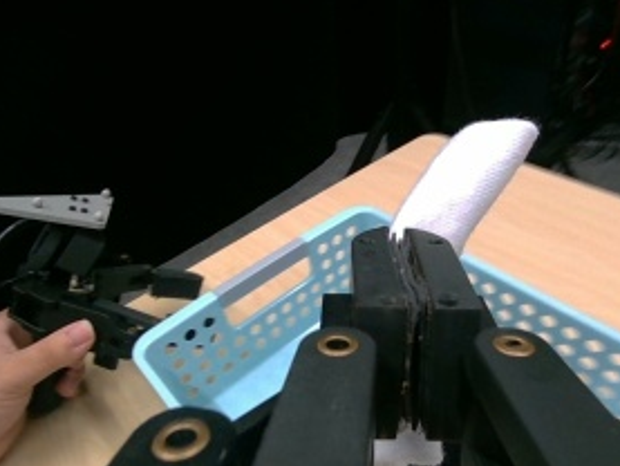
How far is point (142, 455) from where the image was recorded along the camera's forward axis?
0.180 ft

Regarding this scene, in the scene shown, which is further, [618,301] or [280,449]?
[618,301]

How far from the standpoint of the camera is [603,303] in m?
0.386

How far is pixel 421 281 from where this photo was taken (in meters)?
0.085

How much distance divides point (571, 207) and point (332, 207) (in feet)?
0.855

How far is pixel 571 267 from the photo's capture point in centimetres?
42.4

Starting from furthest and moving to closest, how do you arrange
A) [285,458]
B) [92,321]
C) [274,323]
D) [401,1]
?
[401,1], [274,323], [92,321], [285,458]

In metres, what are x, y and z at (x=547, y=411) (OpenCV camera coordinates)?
(0.028, 0.021, 0.054)

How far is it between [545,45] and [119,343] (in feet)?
4.622

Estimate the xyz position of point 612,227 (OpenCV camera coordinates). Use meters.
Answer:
(0.302, -0.006, 0.460)

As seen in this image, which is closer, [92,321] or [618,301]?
[92,321]

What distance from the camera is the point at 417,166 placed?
1.988 feet

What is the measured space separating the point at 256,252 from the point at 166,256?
37.72 inches

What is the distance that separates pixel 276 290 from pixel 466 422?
1.286 feet

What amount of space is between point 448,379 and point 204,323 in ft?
0.934

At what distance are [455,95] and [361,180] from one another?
1.100 metres

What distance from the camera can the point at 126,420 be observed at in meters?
0.369

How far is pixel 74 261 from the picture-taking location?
337mm

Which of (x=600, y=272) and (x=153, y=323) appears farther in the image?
(x=600, y=272)

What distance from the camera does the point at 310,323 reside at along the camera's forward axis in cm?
40.6

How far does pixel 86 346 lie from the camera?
32.1 cm

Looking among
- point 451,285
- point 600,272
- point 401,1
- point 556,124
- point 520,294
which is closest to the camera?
point 451,285

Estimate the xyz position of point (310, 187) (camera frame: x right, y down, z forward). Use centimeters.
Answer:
(0.4, -15.4, 164.2)
